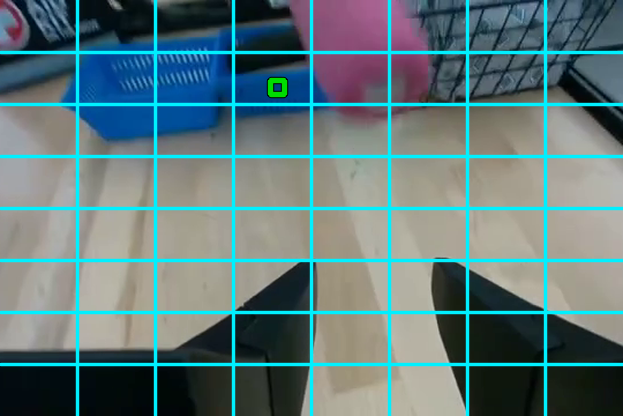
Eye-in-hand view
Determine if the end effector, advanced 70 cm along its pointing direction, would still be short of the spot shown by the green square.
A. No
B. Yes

A. No

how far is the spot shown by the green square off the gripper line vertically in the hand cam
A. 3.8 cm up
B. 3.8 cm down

A. 3.8 cm up

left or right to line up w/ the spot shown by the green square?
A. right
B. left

B. left

